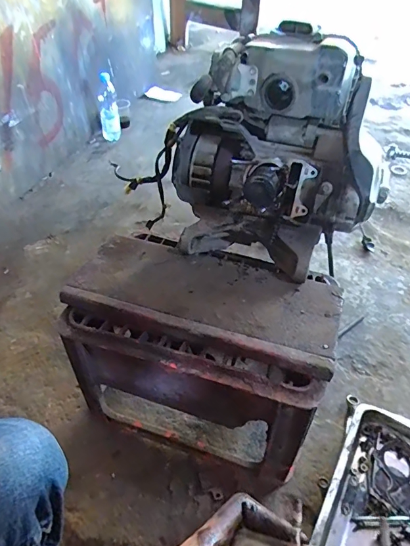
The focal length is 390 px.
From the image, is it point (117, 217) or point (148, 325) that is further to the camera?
point (117, 217)

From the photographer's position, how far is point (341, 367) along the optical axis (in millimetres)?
861

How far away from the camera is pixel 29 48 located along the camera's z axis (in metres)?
1.131

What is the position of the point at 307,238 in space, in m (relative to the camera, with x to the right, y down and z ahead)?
(0.170, -0.058, 0.648)

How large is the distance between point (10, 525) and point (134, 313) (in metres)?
0.317

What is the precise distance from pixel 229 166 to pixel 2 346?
25.92 inches

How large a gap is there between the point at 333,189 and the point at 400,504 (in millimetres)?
532

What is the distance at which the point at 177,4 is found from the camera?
6.394 feet

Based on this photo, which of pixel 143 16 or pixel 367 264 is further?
pixel 143 16

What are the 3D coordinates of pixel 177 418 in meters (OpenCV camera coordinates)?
(-0.055, 0.288, 0.768)

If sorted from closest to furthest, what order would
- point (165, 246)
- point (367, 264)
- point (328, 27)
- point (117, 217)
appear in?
point (165, 246)
point (367, 264)
point (117, 217)
point (328, 27)

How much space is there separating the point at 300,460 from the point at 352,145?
0.556 m

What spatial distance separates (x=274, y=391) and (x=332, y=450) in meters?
0.300

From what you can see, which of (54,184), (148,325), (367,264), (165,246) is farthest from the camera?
(54,184)

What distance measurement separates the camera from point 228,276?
64.2 cm

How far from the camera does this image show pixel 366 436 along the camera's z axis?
723 millimetres

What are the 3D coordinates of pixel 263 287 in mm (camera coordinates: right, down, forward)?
(95, 23, 625)

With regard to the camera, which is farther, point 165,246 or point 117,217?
point 117,217

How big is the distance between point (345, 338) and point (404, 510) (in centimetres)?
36.5

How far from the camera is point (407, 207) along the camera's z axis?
1.240m

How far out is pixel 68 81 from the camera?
4.060ft

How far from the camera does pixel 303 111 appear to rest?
0.611m

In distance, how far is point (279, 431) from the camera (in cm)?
57.6
